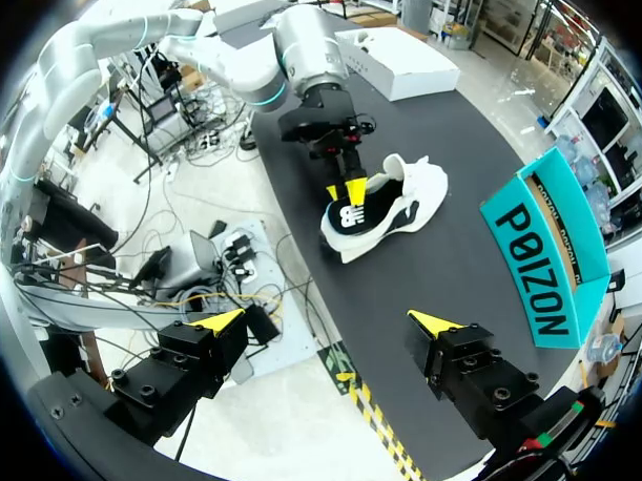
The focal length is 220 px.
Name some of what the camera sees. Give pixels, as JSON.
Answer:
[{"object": "shoe", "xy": [404, 197]}]

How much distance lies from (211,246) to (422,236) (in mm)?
1087

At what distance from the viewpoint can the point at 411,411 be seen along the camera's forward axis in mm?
321

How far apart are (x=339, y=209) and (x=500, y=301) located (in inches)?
16.11

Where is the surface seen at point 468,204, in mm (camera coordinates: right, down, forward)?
(336, -82, 425)

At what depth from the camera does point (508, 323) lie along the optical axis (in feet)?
1.113

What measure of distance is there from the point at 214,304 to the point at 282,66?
1.089 m

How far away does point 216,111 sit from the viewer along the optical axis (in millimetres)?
1550

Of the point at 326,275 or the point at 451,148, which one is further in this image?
the point at 451,148

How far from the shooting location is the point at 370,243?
14.23 inches

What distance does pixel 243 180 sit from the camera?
1.404 meters

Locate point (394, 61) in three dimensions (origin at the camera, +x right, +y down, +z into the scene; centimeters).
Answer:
(20.6, -51.0, 45.6)

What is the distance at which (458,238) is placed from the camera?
16.01 inches

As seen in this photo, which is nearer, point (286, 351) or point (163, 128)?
point (286, 351)

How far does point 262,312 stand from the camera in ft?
3.380

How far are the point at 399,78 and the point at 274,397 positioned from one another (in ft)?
4.945

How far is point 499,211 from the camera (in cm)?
35.5

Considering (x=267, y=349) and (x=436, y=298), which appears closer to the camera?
(x=436, y=298)
